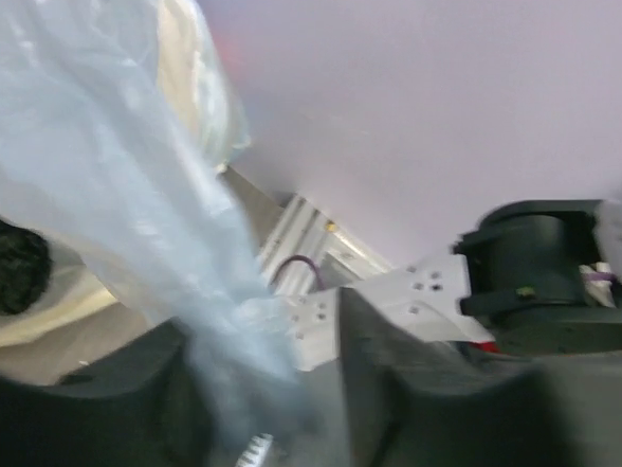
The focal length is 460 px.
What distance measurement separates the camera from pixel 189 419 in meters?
0.097

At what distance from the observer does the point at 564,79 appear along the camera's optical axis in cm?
50.9

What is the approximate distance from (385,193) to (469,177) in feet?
0.397

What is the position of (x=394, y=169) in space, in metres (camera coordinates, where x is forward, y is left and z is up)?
(0.658, -0.117, 0.090)

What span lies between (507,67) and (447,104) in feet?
0.250

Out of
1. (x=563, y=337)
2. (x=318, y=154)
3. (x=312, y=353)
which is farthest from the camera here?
(x=318, y=154)

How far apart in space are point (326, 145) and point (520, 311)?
1.426 feet

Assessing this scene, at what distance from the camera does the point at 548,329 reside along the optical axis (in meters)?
0.280

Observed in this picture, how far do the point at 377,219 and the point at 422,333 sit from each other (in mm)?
411

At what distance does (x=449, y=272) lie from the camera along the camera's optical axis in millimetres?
332

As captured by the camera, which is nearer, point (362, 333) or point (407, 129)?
point (362, 333)

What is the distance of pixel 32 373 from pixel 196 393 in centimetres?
43.1

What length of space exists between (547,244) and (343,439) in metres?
0.411

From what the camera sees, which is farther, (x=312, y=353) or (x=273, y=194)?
(x=273, y=194)

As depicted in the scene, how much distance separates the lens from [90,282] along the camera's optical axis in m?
0.433

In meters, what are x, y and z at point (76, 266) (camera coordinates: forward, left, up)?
(0.482, 0.254, -0.036)

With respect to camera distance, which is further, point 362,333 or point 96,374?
point 362,333

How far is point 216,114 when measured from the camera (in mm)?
505

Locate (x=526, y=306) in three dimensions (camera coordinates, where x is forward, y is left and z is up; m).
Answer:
(0.284, -0.131, -0.045)

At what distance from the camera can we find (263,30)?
22.86 inches

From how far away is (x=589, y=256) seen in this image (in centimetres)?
30.5

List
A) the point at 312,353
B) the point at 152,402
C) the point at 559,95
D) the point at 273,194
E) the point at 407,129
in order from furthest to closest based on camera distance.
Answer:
1. the point at 273,194
2. the point at 407,129
3. the point at 559,95
4. the point at 312,353
5. the point at 152,402

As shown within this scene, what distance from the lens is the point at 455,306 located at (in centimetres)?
31.6
